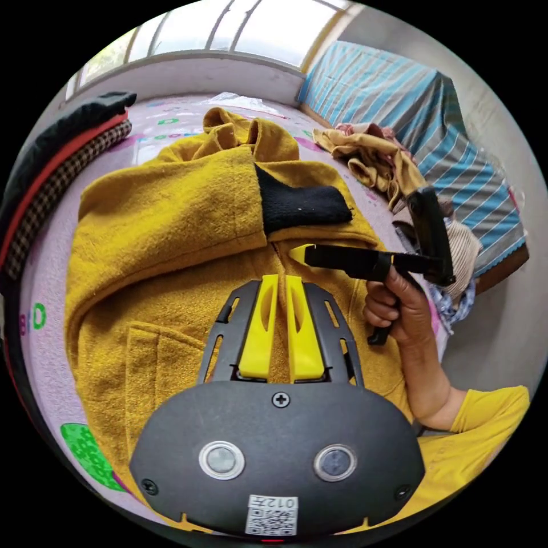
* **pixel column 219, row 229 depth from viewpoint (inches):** 6
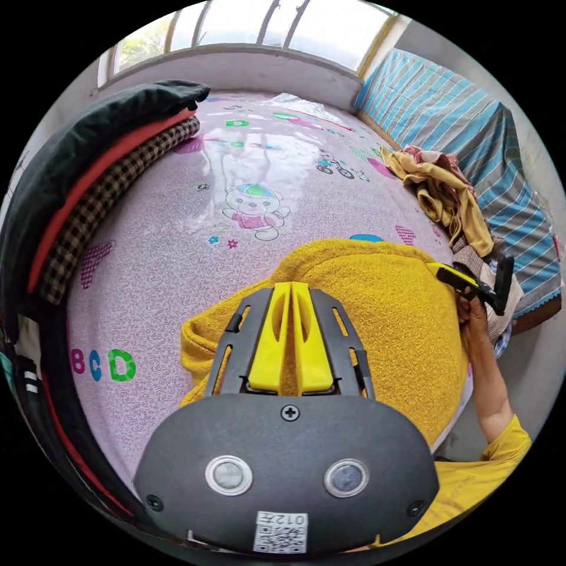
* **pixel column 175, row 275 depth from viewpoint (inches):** 8
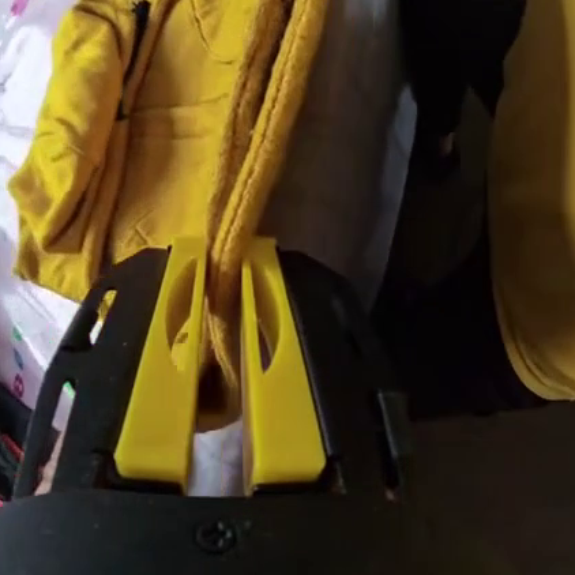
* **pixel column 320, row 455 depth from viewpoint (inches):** 3
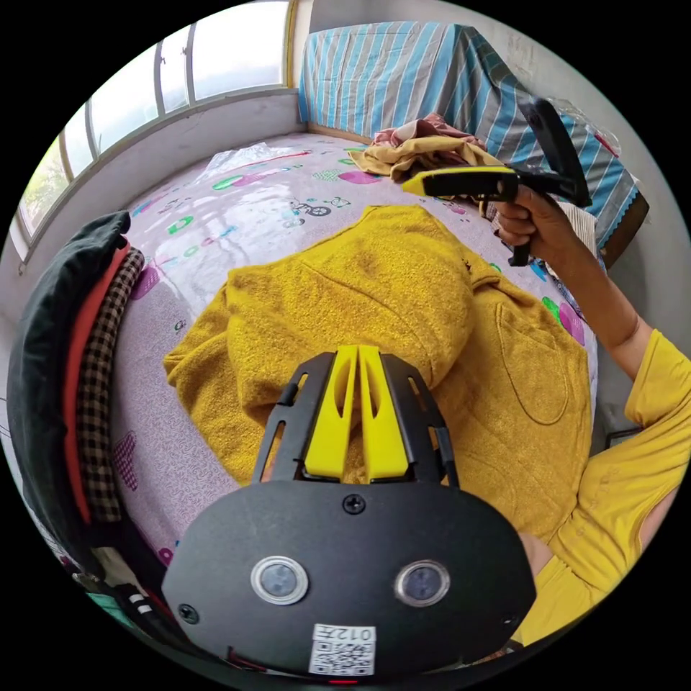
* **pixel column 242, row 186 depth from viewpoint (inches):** 19
